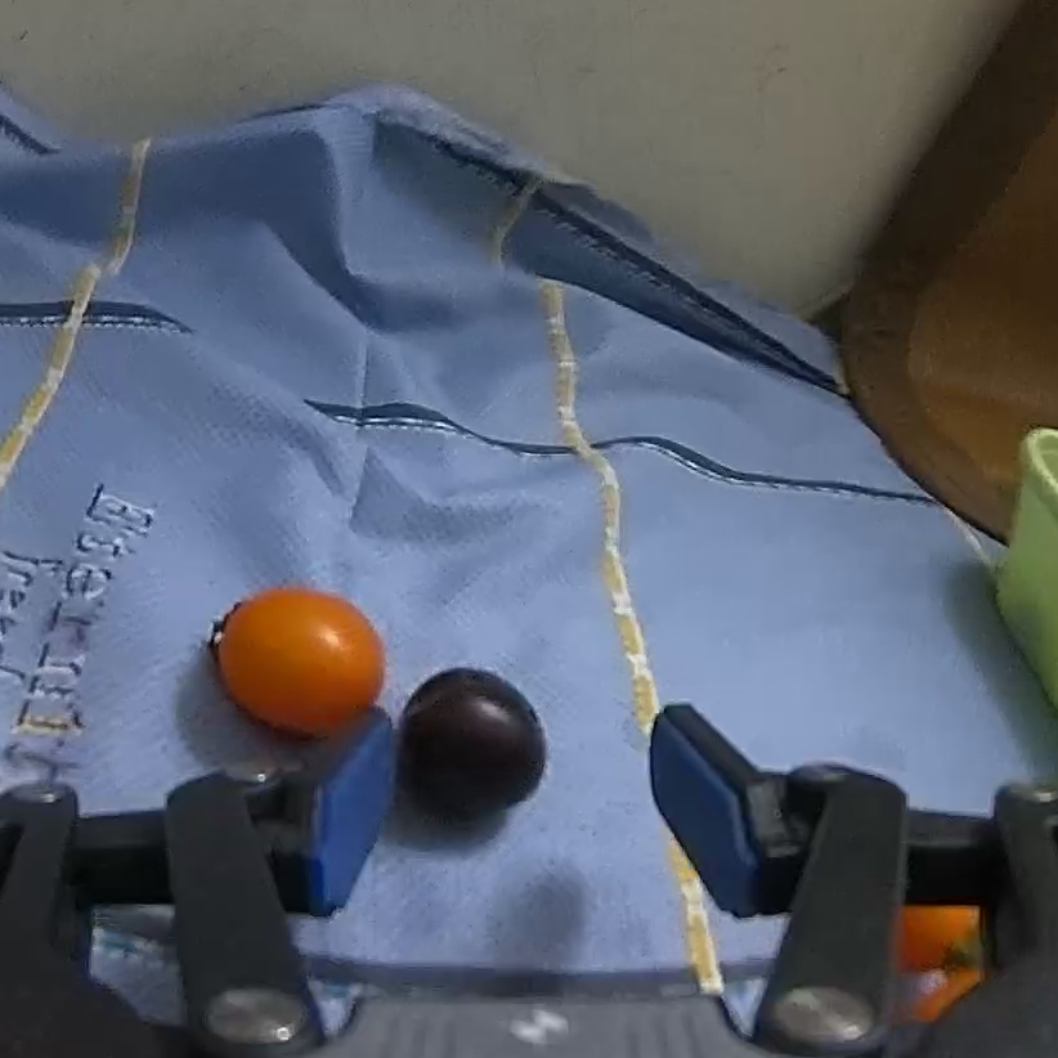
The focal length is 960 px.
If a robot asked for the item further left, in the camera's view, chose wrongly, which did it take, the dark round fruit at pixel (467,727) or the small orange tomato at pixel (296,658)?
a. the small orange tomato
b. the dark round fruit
b
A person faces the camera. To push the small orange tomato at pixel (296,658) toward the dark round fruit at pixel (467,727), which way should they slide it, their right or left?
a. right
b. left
b
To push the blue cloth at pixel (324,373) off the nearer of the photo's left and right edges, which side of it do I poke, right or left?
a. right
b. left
a
